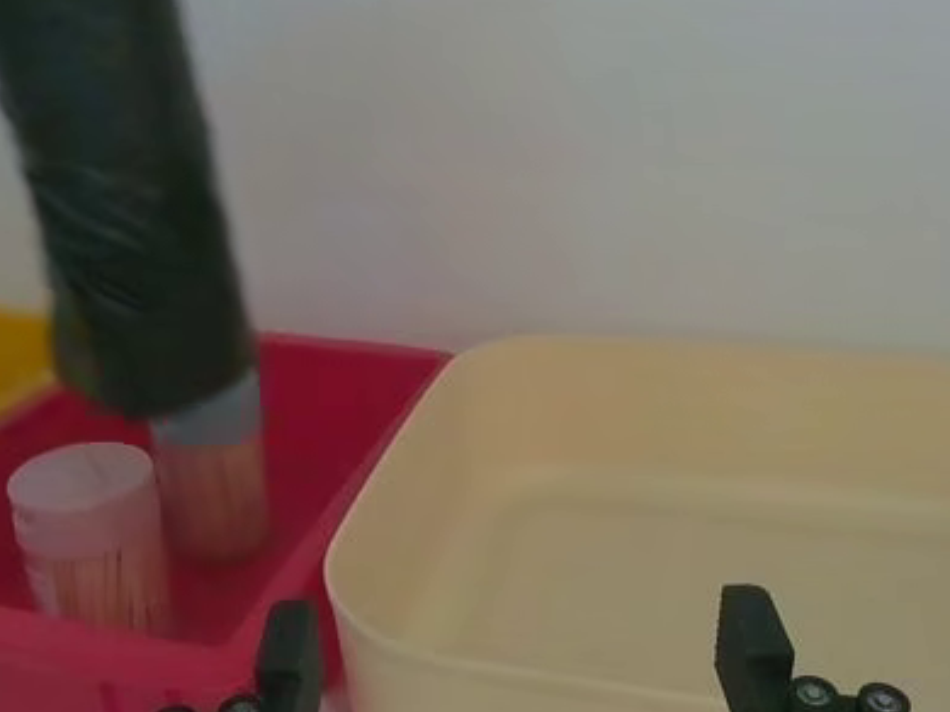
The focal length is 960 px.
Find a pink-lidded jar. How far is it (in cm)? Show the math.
Position in the image: (81, 501)
Edges: (23, 551), (160, 532)
Size in the image = √((160 - 23)² + (551 - 532)²) = 138 px
Real size ≈ 4.3 cm
Distance = focal length × real size / size in the image = 960 × 4.3 / 138 = 29.9 cm
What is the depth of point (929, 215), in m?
0.396
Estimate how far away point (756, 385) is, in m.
0.408
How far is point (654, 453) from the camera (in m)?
0.427
